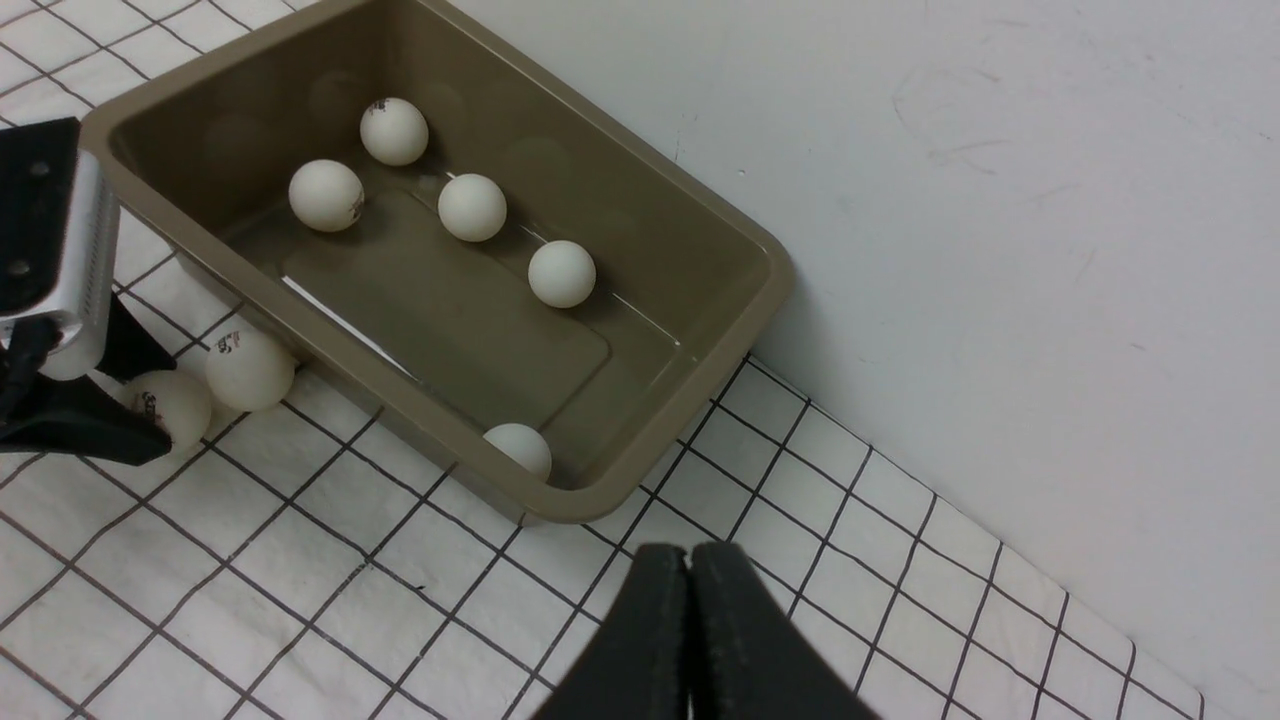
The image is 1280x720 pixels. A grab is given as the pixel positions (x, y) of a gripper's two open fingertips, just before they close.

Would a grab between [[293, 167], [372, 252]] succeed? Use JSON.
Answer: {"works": false, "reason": "blocked"}

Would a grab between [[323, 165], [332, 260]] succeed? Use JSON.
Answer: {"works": false, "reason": "blocked"}

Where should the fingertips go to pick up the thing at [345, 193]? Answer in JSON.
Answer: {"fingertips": [[289, 231], [369, 202]]}

